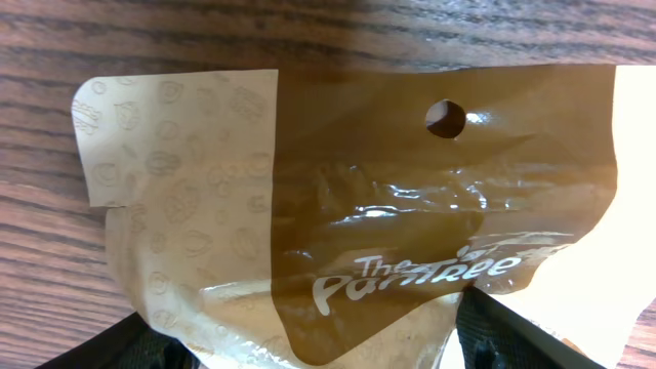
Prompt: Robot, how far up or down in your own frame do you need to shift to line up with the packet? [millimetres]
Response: up by 32

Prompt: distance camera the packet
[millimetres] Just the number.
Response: 75

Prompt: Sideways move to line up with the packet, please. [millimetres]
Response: left by 3

